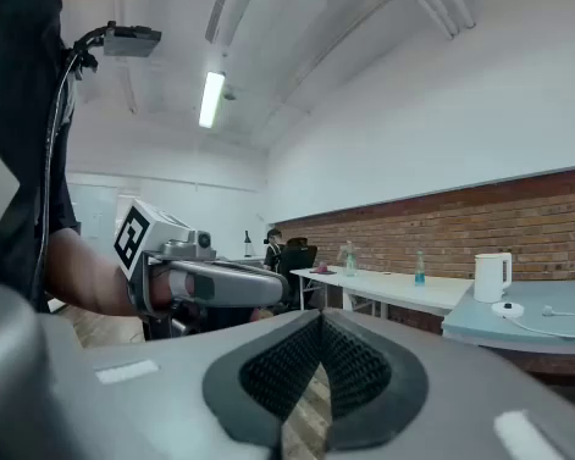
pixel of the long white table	x=394, y=289
